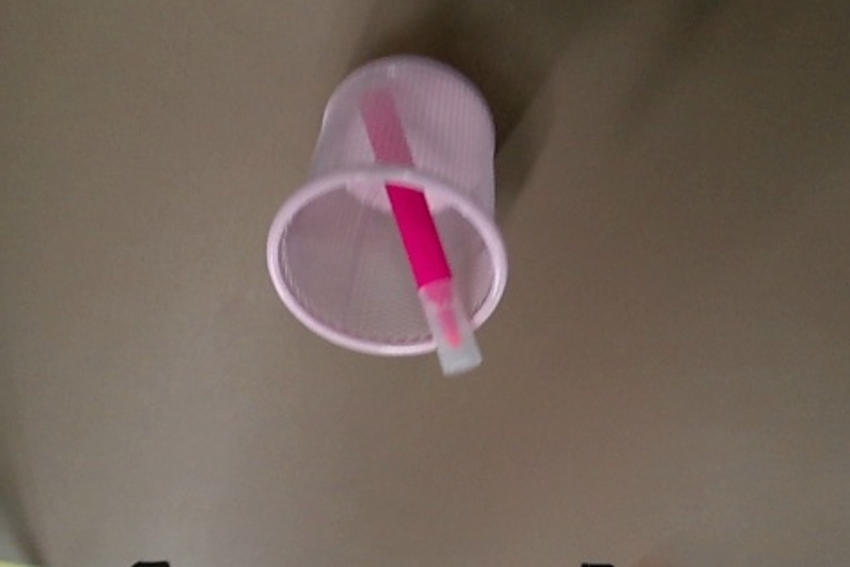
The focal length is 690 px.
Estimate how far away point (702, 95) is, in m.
0.300
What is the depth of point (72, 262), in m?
0.393
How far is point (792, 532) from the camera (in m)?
0.553
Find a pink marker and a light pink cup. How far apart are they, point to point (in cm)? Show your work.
Pink marker: pixel (419, 238), depth ≈ 26.4 cm
Light pink cup: pixel (449, 131), depth ≈ 25.4 cm
Gap across the image ≈ 4.0 cm
Depth gap = 26.4 - 25.4 = 1.0 cm
Distance = √(gap across the image² + depth gap²) = √(4.0² + 1.0²) = 4.1 cm
